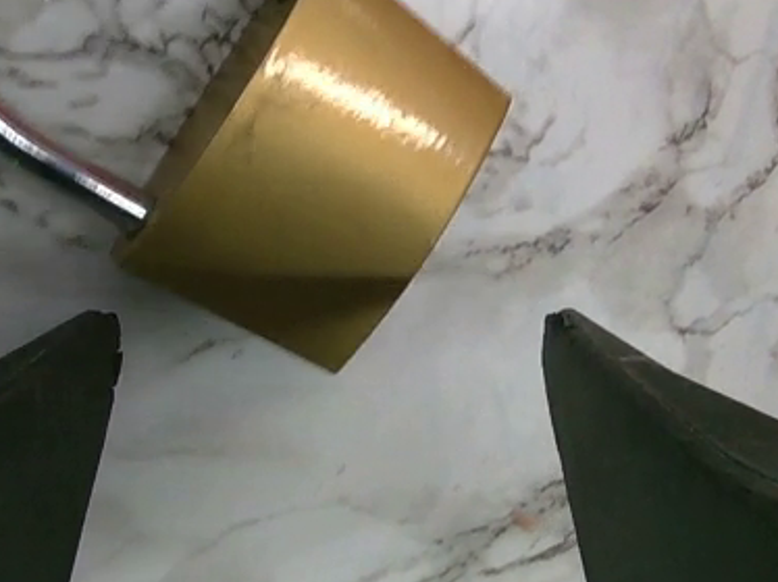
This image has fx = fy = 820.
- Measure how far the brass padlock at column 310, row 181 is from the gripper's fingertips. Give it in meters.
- about 0.028 meters
